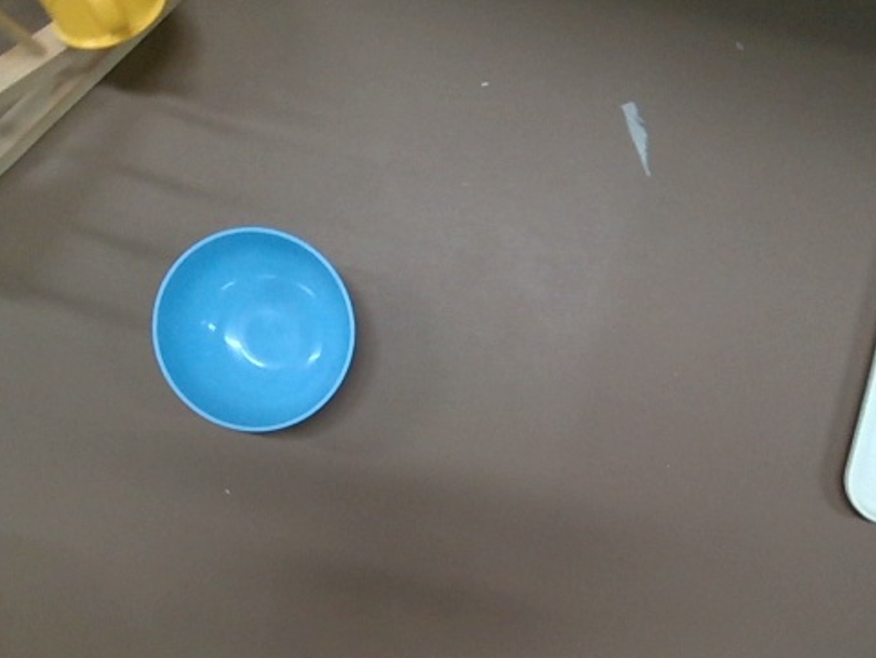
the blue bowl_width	5 in.
